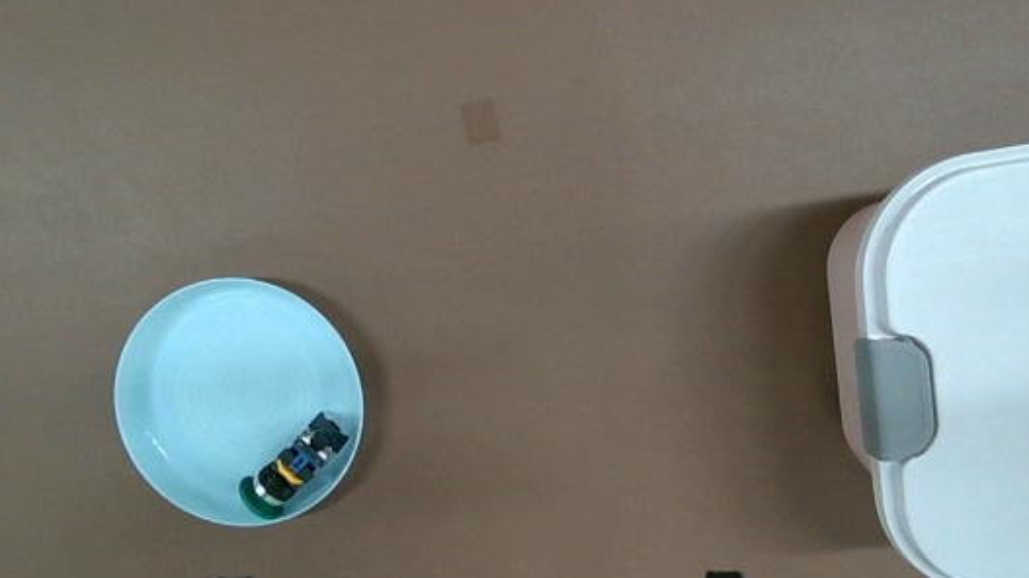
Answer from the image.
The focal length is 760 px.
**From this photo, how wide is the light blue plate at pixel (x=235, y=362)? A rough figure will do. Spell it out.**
seven inches

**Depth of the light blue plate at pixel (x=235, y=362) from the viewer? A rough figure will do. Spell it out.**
twenty-two inches

